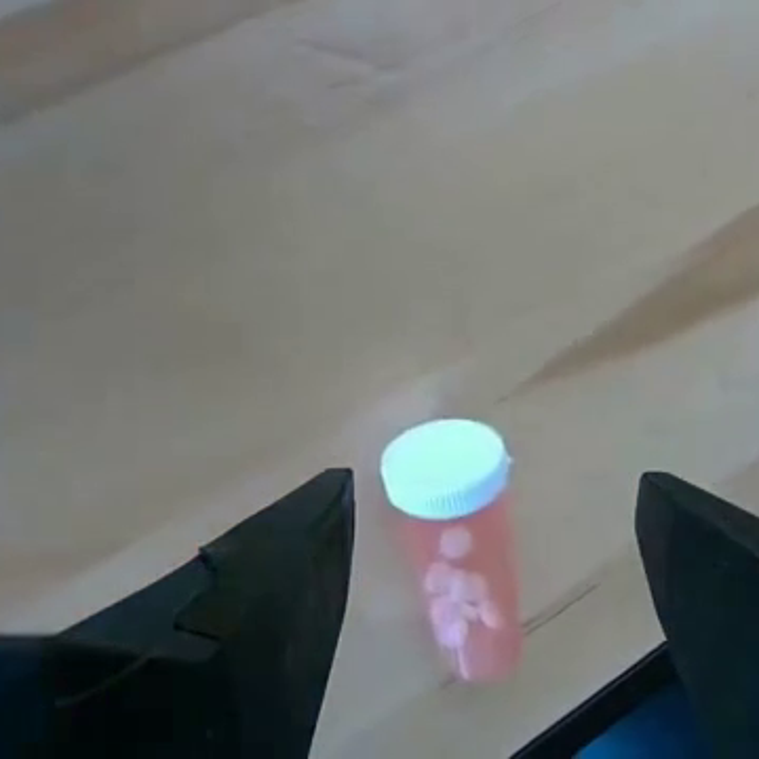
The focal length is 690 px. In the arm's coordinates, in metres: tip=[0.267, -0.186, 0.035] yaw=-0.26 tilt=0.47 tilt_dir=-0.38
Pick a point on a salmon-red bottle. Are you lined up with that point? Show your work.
Salmon-red bottle: at (445, 462)
Where the gripper would land: (377, 379)
Offset right in the picture: about 0.008 m
Offset up in the picture: about -0.015 m
Picture right, in the arm's axes = (cos(yaw), sin(yaw)) = (cos(-0.26), sin(-0.26)) = (0.966, -0.257)
Picture up, in the arm's axes = (-sin(yaw), cos(yaw)) = (0.257, 0.966)
Move = offset right * picture right + offset up * picture up = 0.008 * (0.966, -0.257) + (-0.015) * (0.257, 0.966) = (0.004, -0.017) m
Target = tip + move = (0.267, -0.186) + (0.004, -0.017) = (0.271, -0.203) m
Distance to move = sqrt(0.004^2 + (-0.017)^2) = 0.017 m
Lined up (within 0.02 m)? 0.017 < 0.02, so yes
